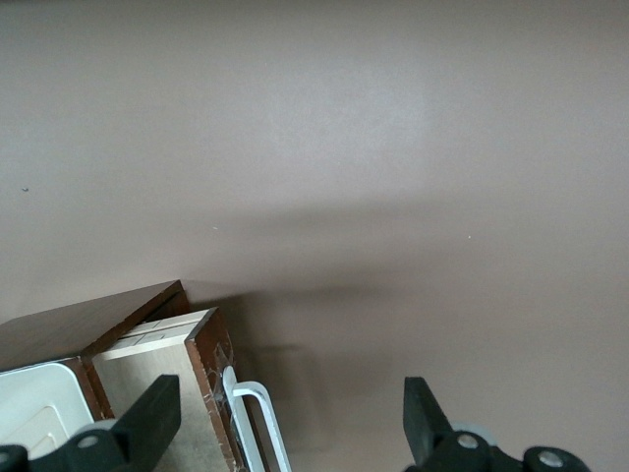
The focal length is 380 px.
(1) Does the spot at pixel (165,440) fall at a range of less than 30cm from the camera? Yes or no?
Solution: Yes.
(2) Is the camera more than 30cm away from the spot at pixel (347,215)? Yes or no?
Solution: Yes.
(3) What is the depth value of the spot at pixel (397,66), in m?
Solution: 0.444m.
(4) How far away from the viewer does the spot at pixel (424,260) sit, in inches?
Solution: 19.6in.
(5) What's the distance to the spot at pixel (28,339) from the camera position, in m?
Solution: 0.414m.
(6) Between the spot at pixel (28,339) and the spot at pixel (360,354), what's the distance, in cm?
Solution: 39.7cm.
